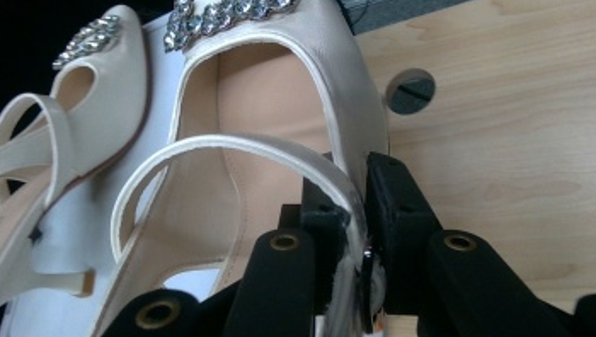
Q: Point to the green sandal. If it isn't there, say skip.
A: skip
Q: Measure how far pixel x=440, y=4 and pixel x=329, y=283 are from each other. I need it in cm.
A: 119.4 centimetres
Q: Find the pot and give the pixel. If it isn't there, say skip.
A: skip
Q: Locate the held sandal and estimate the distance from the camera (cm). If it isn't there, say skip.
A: x=246, y=92, 16.8 centimetres
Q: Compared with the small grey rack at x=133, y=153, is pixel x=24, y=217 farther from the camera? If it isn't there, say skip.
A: skip
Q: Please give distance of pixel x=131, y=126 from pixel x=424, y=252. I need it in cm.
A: 23.2 centimetres
